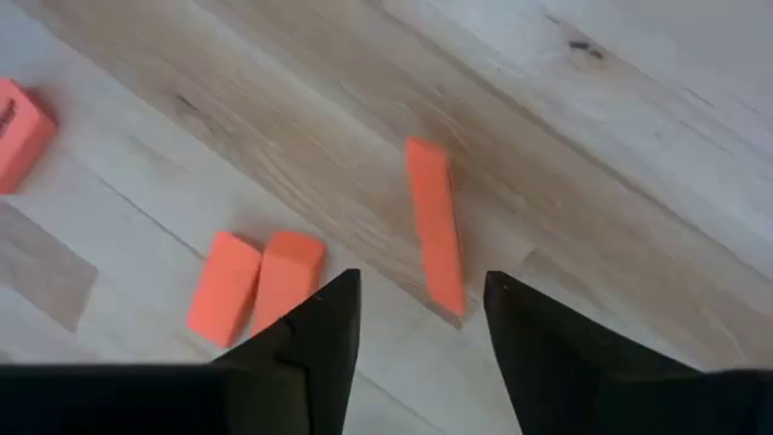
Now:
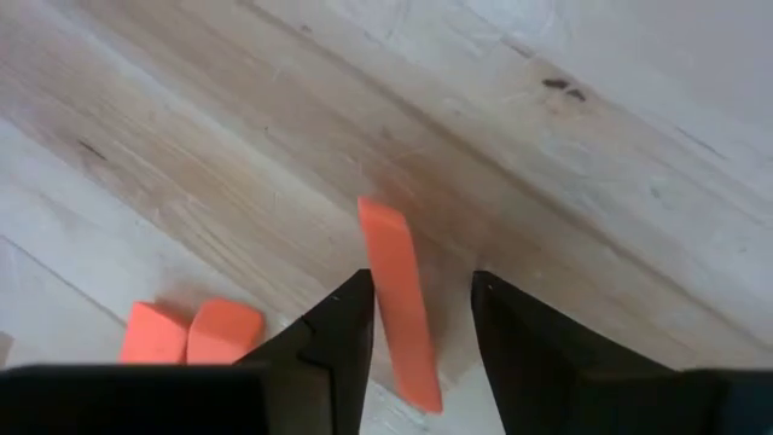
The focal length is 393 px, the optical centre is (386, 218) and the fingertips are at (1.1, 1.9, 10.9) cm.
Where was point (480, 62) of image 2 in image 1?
[518, 26]
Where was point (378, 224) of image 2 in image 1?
[421, 160]
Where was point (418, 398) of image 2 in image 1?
[446, 307]
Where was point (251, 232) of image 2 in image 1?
[318, 171]
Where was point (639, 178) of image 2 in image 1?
[645, 123]
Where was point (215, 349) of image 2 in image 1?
[285, 271]
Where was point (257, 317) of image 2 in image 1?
[320, 245]
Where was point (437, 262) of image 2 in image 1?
[473, 192]
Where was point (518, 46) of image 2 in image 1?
[550, 14]
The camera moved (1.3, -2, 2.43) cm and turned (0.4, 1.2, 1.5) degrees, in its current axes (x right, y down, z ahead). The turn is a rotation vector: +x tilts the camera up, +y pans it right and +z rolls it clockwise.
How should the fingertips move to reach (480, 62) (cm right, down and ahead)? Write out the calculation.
Same point in image 1: (518, 26)
Lens distortion: small
With the camera's turn undone = (518, 26) rotated by (-0.4, -1.2, -1.5) degrees = (504, 27)
Shift in y = 27 - 62 = -35 px
Pixels from centre = 27 - 218 = -191 px
Depth = (focal length · move down - pixels from centre · move ahead) / shift = (393 · (-2) - (-191) · 2.43) / (-35) = (-786 - (-464.13)) / (-35) = -321.87 / (-35) = 9.2 cm
Right of the camera = (x - centre x) · depth / focal length = (480 - 386) · 9.2 / 393 = 2.2 cm
Down from the camera = (y - centre y) · depth / focal length = (62 - 218) · 9.2 / 393 = -3.7 cm
From the fingertips = (right, down, depth) - fingertips = (2.2, -3.7, 9.2) - (1.1, 1.9, 10.9) = (1.1, -5.6, -1.7) cm
Between the fingers? no
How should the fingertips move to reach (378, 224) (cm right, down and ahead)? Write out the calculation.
Same point in image 1: (421, 160)
Lens distortion: small
With the camera's turn undone = (421, 160) rotated by (-0.4, -1.2, -1.5) degrees = (411, 162)
Shift in y = 162 - 224 = -62 px
Pixels from centre = 162 - 218 = -56 px
Depth = (focal length · move down - pixels from centre · move ahead) / shift = (393 · (-2) - (-56) · 2.43) / (-62) = (-786 - (-136.08)) / (-62) = -649.92 / (-62) = 10.5 cm
Right of the camera = (x - centre x) · depth / focal length = (378 - 386) · 10.5 / 393 = -0.2 cm
Down from the camera = (y - centre y) · depth / focal length = (224 - 218) · 10.5 / 393 = 0.2 cm
From the fingertips = (right, down, depth) - fingertips = (-0.2, 0.2, 10.5) - (1.1, 1.9, 10.9) = (-1.3, -1.7, -0.4) cm
Between the fingers? maybe
